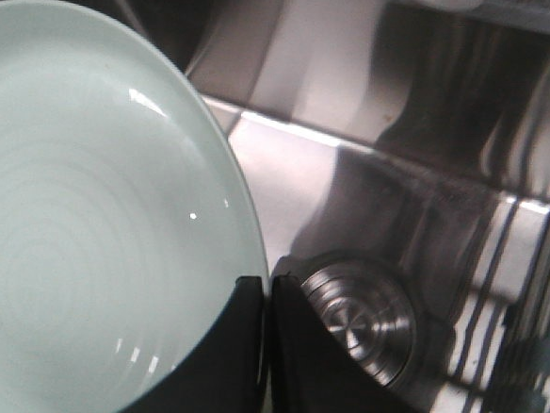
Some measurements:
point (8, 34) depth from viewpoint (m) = 0.147
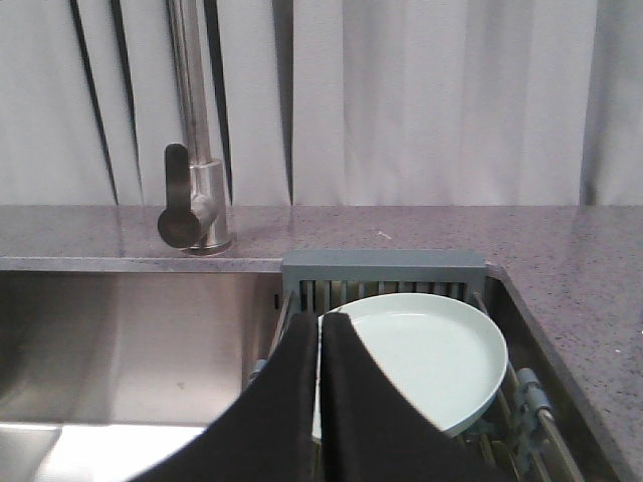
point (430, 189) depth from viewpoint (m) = 0.635
